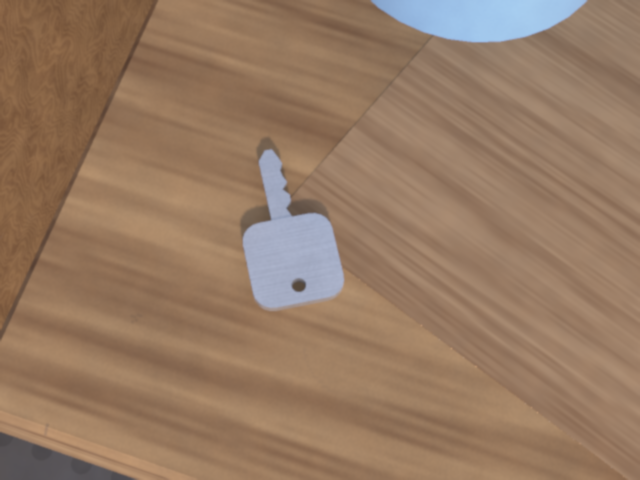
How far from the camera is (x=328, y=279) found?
29.2 cm

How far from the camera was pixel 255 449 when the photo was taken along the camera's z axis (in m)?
0.278

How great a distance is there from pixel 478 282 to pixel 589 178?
4.6 cm

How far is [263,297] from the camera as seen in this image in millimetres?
289

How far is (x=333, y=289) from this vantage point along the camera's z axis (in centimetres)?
29.1

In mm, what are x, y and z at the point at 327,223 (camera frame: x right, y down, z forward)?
(2, -5, 298)

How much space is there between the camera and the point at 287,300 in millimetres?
289

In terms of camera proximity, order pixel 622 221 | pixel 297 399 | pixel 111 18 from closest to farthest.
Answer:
pixel 297 399 < pixel 622 221 < pixel 111 18

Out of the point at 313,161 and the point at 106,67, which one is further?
the point at 106,67

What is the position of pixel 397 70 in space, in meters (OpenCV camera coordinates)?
(0.023, -0.050, 0.320)

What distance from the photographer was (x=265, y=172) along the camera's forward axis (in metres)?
0.304

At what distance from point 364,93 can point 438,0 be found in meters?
0.034

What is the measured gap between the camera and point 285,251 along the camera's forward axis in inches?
11.59

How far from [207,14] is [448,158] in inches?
3.34

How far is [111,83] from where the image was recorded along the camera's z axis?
98.5 centimetres

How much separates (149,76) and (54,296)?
0.071 meters

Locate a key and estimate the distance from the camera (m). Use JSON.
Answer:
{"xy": [290, 249], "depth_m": 0.295}

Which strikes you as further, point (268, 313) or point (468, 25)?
point (468, 25)
